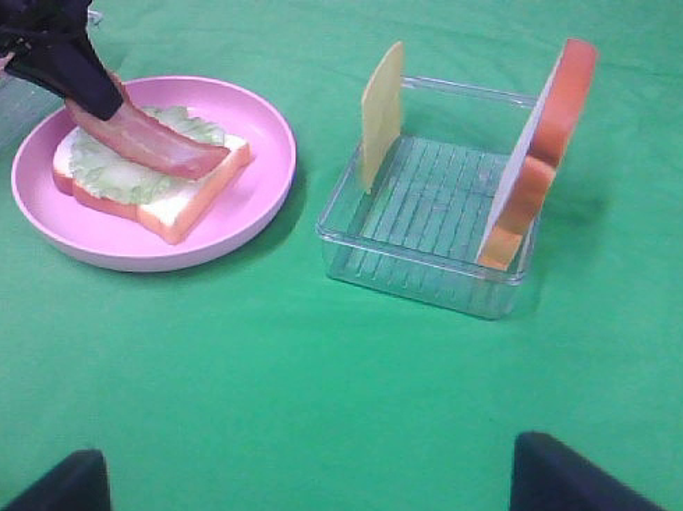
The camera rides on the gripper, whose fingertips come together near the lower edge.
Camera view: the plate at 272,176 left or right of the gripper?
left
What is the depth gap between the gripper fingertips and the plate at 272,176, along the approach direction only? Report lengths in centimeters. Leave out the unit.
43
